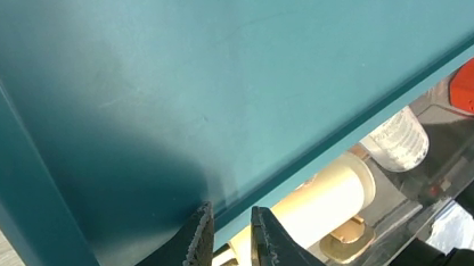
* **the beige tube located at (325,201) left/right of gripper:** right
* **forward gap from fingertips along the gripper's pointing direction to the beige tube located at (325,201):** 68 millimetres
